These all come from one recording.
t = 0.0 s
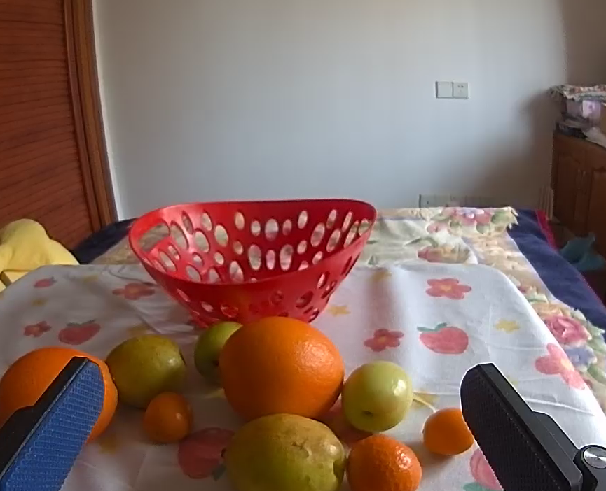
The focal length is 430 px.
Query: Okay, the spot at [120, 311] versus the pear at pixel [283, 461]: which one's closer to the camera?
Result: The nearer one is the pear at pixel [283, 461].
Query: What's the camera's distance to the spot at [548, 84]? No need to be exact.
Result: That's 191 centimeters.
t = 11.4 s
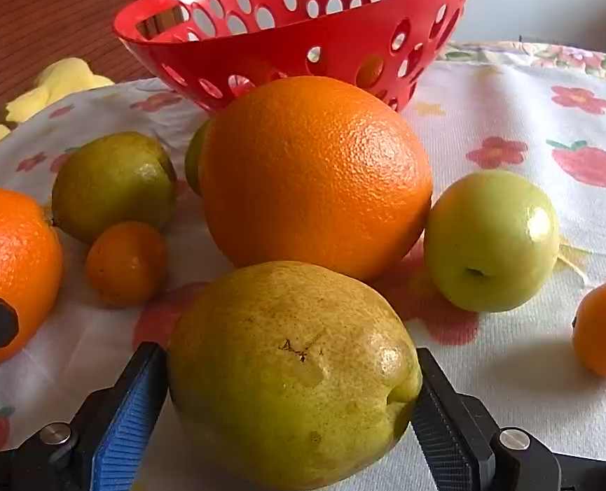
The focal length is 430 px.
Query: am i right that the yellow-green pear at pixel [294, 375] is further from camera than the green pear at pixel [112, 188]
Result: no
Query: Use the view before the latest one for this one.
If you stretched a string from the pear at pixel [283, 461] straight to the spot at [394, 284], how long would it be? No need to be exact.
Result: ~31 centimeters
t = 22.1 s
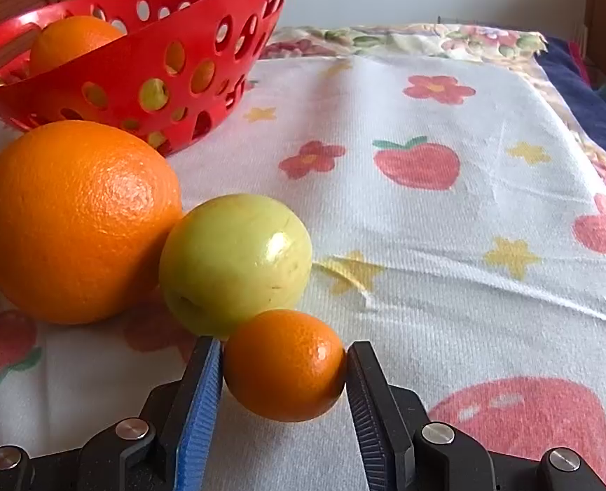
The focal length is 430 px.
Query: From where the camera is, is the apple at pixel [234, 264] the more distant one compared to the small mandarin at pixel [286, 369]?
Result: yes
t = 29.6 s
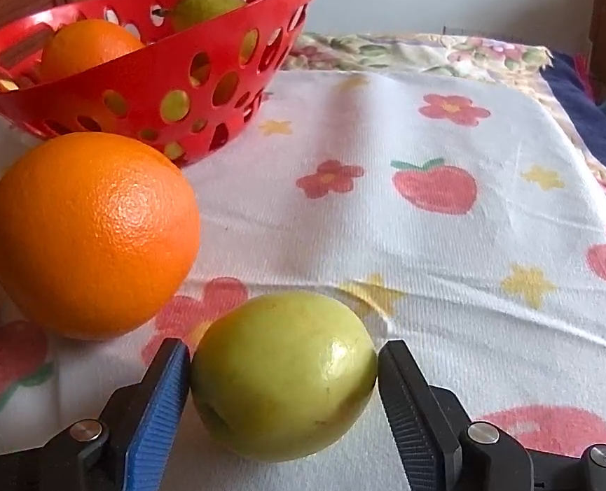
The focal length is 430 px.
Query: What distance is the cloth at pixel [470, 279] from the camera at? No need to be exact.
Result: About 18 centimeters.
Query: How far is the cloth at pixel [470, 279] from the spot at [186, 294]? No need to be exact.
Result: Somewhere around 12 centimeters.
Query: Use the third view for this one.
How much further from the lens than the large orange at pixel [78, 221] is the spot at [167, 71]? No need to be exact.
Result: Close to 6 centimeters.
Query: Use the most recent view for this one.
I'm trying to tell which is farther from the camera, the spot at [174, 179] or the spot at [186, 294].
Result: The spot at [186, 294] is the farther one.
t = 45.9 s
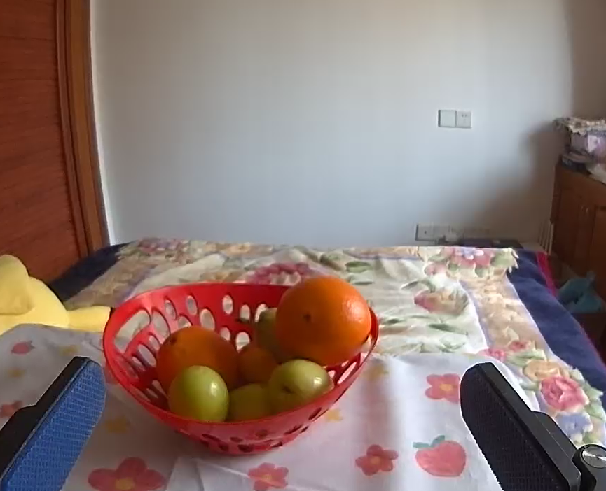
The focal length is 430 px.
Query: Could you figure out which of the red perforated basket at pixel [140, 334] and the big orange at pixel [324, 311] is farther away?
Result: The red perforated basket is further away.
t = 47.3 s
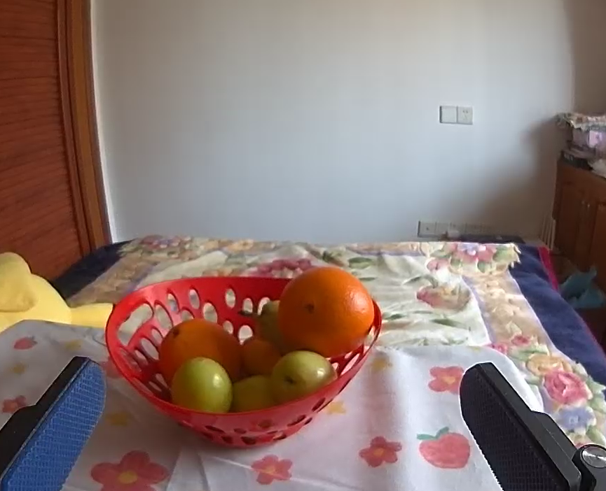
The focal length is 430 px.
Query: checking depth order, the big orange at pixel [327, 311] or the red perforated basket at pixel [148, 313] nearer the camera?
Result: I'd say the big orange.
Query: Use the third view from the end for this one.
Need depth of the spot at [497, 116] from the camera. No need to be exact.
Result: 29 centimeters or so.
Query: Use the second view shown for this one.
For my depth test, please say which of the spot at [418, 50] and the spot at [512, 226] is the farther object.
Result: The spot at [418, 50] sits farther back.
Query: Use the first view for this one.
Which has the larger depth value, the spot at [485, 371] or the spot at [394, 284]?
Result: The farther one is the spot at [394, 284].
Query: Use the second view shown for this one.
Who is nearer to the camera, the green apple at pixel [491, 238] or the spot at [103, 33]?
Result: The green apple at pixel [491, 238] is nearer the lens.
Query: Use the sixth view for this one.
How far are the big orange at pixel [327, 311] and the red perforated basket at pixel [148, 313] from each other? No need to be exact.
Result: ~20 centimeters
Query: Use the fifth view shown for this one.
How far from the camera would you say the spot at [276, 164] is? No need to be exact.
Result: Looks like 221 centimeters.
